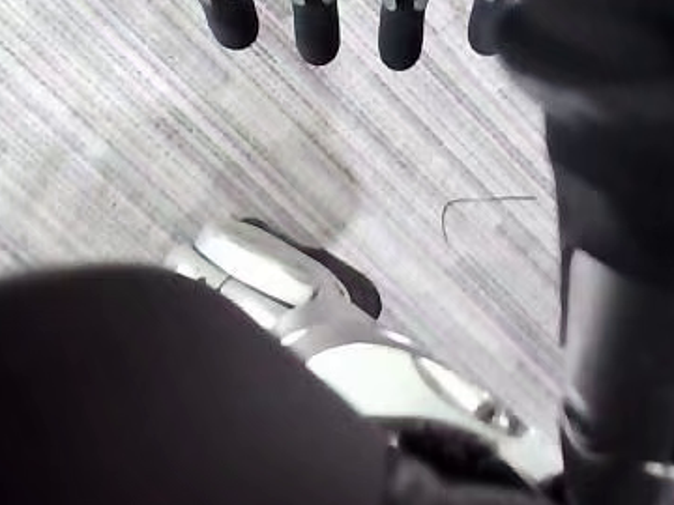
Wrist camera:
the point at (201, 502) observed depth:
6.7 centimeters
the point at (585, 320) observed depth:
8.2 centimeters
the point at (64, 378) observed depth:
7.2 centimeters
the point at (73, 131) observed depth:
57.4 centimeters
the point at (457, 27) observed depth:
54.8 centimeters
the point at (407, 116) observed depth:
56.5 centimeters
